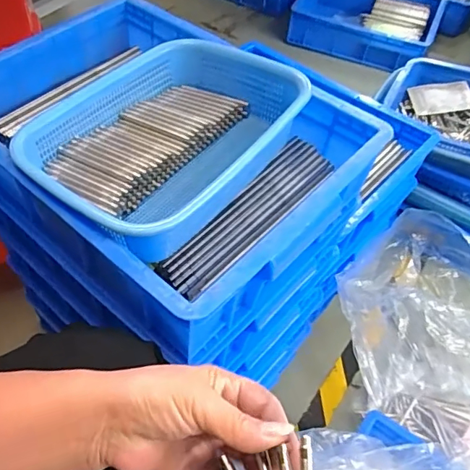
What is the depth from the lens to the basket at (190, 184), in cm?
51.3
